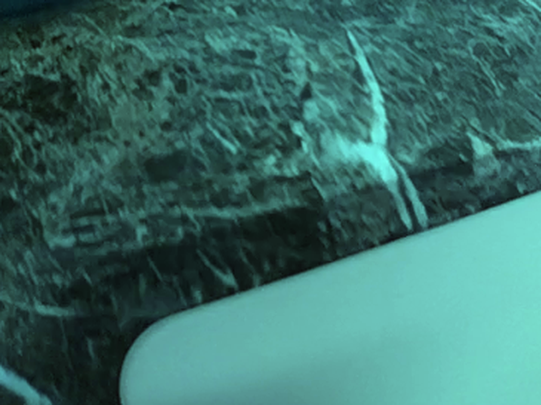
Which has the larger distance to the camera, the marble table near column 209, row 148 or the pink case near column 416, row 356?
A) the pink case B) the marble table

B

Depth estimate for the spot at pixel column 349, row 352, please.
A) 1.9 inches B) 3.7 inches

B

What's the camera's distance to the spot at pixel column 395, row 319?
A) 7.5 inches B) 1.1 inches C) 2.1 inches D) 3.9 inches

D

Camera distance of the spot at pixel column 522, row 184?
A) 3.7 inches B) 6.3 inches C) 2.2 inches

B

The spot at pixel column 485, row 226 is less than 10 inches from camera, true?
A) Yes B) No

A

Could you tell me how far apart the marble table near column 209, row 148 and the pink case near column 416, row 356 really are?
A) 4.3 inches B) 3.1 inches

B

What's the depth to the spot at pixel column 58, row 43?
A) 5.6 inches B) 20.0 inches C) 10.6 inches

A

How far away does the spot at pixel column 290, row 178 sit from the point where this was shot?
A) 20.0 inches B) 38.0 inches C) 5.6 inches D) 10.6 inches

C

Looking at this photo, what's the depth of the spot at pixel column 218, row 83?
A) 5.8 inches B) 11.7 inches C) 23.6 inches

A

